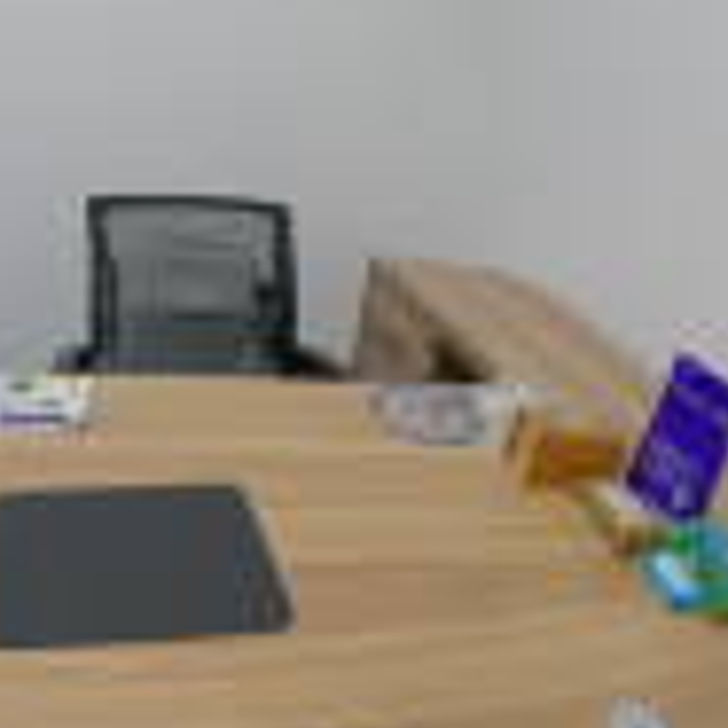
**Question:** distance camera the office chair at pixel (199,285)
Answer in cm. Digits only.
**Answer:** 125

**Question:** For this photo, is the spot at pixel (340,700) or the spot at pixel (317,152) closer to the camera?
**Answer:** spot at pixel (340,700)

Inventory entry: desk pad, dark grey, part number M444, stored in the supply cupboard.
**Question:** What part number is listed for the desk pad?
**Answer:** The desk pad's part number is M444.

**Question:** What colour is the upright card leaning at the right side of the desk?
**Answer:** Purple with white markings

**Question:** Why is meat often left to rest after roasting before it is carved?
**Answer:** Resting lets the juices settle back through the meat so that less runs out when it is cut.

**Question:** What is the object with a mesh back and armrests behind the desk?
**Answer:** It is an office chair.

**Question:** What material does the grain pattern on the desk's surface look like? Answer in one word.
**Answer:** Wood

